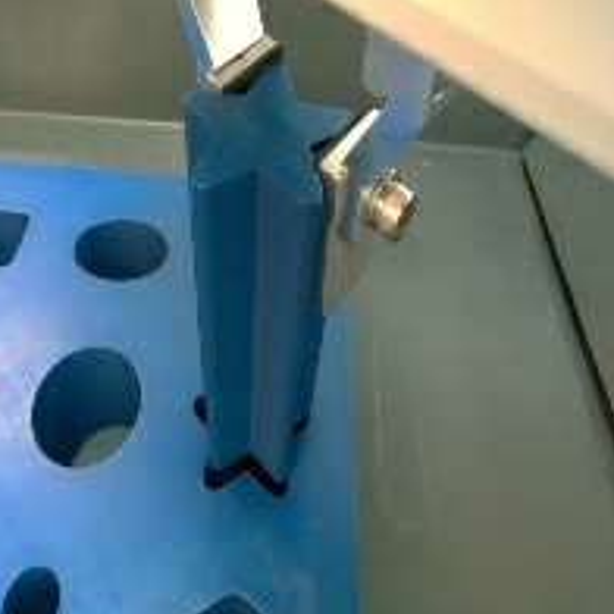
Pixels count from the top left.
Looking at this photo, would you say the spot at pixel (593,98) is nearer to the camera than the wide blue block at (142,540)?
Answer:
Yes.
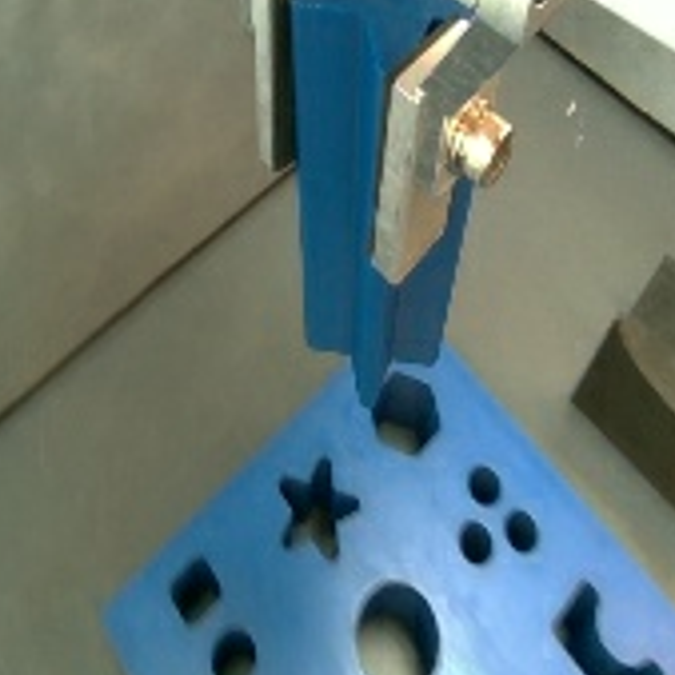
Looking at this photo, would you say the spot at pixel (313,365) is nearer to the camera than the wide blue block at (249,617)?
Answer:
No.
